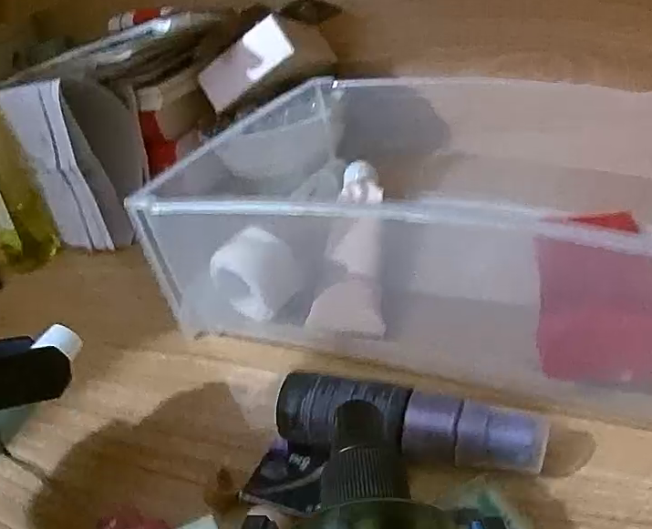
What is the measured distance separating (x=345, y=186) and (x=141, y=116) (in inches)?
6.31

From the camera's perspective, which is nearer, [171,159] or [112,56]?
[112,56]

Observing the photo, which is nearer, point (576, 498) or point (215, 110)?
point (576, 498)

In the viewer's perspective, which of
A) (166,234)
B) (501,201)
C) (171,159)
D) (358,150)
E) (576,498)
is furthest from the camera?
(171,159)

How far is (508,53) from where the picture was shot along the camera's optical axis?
0.360m

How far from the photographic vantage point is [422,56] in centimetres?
38.8

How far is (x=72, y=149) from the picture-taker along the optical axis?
1.104 feet

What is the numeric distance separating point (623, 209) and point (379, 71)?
0.679 ft

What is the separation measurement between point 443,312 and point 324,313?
5.1cm

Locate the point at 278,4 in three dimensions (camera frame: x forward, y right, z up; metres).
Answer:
(0.406, -0.039, 0.205)

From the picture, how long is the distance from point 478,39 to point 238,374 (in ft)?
0.919

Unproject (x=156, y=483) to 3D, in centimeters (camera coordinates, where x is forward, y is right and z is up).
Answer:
(19.6, -6.6, -8.1)

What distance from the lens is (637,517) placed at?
14.1cm

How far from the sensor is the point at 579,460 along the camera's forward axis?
6.50 inches

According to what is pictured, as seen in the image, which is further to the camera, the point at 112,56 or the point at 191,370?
the point at 112,56

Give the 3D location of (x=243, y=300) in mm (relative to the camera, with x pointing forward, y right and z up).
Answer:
(241, -35, -15)

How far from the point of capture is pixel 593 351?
6.55 inches

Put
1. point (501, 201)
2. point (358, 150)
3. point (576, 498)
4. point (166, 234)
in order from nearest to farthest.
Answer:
point (576, 498), point (166, 234), point (501, 201), point (358, 150)

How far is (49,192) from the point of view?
0.388 m

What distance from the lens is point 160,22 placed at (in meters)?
0.334

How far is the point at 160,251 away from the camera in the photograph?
244 mm

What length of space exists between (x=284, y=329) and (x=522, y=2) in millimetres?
273
